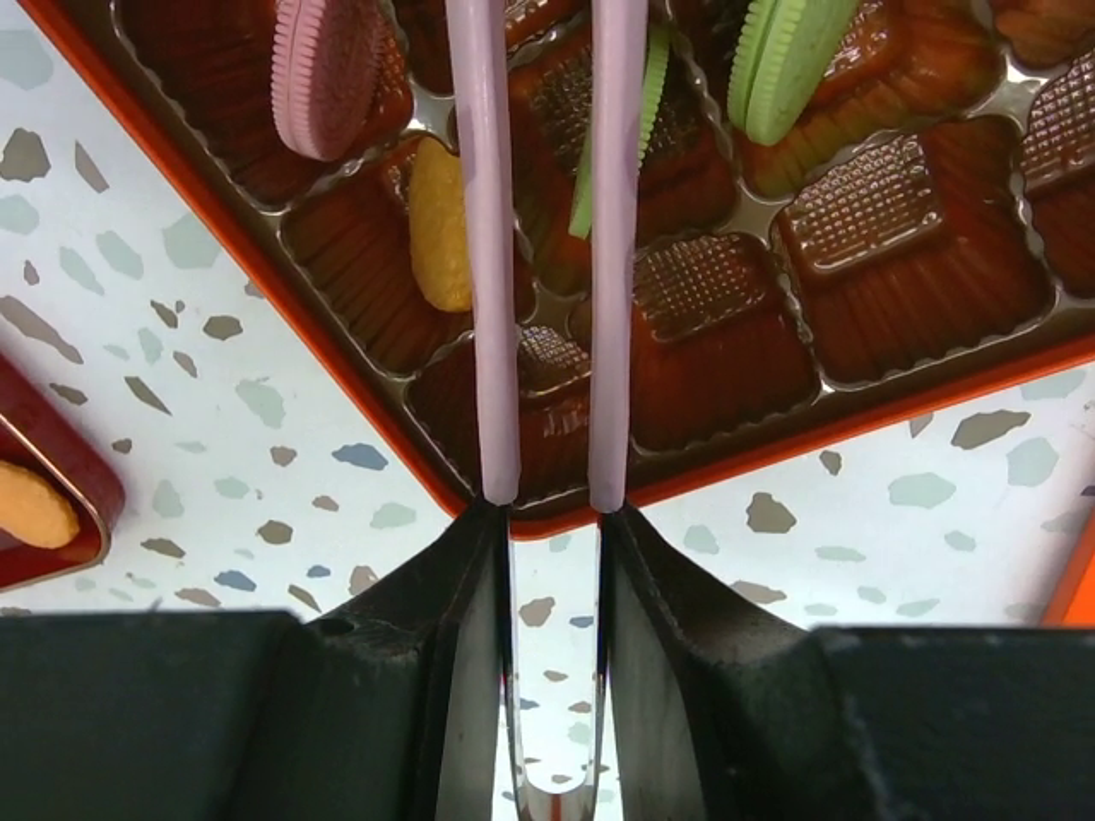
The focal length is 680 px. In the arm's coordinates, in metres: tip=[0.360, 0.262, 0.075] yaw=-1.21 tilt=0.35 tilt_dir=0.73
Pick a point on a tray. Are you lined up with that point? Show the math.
Tray: at (868, 272)
Where the gripper would land: (563, 463)
Gap right in the picture ~ 0.066 m
Gap up in the picture ~ 0.042 m
Picture right, in the arm's axes = (cos(yaw), sin(yaw)) = (cos(-1.21), sin(-1.21)) = (0.353, -0.936)
Picture up, in the arm's axes = (-sin(yaw), cos(yaw)) = (0.936, 0.353)
Move = gap right * picture right + gap up * picture up = 0.066 * (0.353, -0.936) + 0.042 * (0.936, 0.353) = (0.063, -0.047) m
New position = tip + move = (0.360, 0.262) + (0.063, -0.047) = (0.423, 0.215) m
Length of the move = sqrt(0.063**2 + (-0.047)**2) = 0.079 m
Lined up (within 0.02 m)? 0.079 >= 0.02, so no
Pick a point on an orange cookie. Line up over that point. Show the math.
Orange cookie: at (36, 513)
Where the gripper would land: (563, 463)
Gap right in the picture ~ -0.216 m
Gap up in the picture ~ -0.074 m
Picture right, in the arm's axes = (cos(yaw), sin(yaw)) = (cos(-1.21), sin(-1.21)) = (0.353, -0.936)
Picture up, in the arm's axes = (-sin(yaw), cos(yaw)) = (0.936, 0.353)
Move = gap right * picture right + gap up * picture up = -0.216 * (0.353, -0.936) + (-0.074) * (0.936, 0.353) = (-0.146, 0.176) m
New position = tip + move = (0.360, 0.262) + (-0.146, 0.176) = (0.214, 0.438) m
Length of the move = sqrt((-0.146)**2 + 0.176**2) = 0.229 m
Lined up to begin with (within 0.02 m)? 0.229 >= 0.02, so no
